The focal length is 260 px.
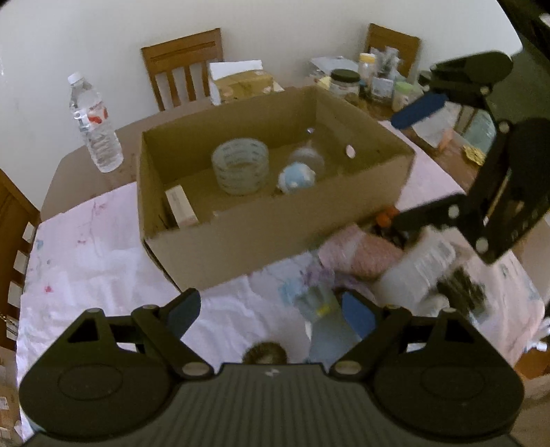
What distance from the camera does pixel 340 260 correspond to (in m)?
0.253

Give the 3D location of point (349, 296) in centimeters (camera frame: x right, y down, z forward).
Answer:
(4.0, 3.9, 12.9)

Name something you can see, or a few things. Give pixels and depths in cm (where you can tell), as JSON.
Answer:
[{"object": "small cream carton", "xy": [181, 209], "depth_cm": 29.7}, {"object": "water bottle", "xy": [96, 126]}, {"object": "yellow carton", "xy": [245, 84], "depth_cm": 50.7}, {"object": "clear tape roll", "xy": [240, 166]}, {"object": "open cardboard box", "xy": [275, 227], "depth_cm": 23.6}, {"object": "white container", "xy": [417, 272], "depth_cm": 20.4}]

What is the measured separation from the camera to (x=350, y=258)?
9.81 inches

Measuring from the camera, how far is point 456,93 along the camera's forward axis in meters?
0.134

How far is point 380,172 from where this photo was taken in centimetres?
24.3

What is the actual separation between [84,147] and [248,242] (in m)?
0.620

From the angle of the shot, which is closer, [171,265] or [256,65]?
[171,265]

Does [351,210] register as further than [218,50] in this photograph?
No

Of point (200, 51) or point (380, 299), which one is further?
point (200, 51)

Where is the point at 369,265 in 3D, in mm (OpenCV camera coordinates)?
(93, 41, 240)

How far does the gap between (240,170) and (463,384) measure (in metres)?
0.326

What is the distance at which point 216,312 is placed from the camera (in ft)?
0.839

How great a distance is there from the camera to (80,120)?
347 millimetres

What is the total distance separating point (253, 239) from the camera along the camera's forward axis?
0.780 feet

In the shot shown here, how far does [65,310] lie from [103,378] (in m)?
0.324

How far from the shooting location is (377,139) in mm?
304

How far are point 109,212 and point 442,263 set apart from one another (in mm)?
454
